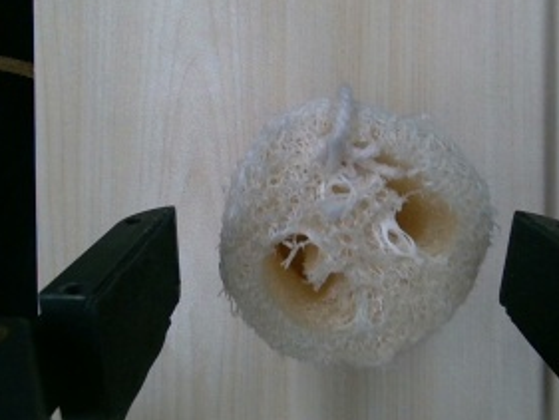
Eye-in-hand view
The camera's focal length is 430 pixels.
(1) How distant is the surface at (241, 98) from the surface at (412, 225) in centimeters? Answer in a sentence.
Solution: As the crow flies, the surface at (412, 225) to the surface at (241, 98) is 10.4 cm.
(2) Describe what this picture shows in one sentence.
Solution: A round, pale loofah sponge with a fibrous texture and a short white cord lies on a light wood-grain surface between two black gripper jaws.
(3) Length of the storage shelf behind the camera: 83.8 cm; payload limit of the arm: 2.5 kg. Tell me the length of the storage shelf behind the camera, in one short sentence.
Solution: The storage shelf behind the camera is 83.8 cm long.
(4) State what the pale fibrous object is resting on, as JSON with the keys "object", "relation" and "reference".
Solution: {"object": "pale fibrous object", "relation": "on", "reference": "light wood-grain surface"}
